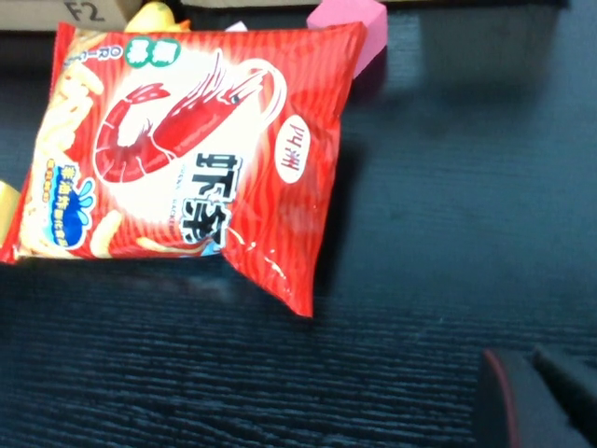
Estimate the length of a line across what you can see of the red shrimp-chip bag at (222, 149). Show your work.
True size ~ 17.5 cm
Edge pixels: (44, 118), (333, 169)
Size in pixels = sqrt((333 - 44)**2 + (169 - 118)**2) = 293 px
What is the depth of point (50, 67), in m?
0.437
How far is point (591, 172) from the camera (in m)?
0.326
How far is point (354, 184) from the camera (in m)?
0.351
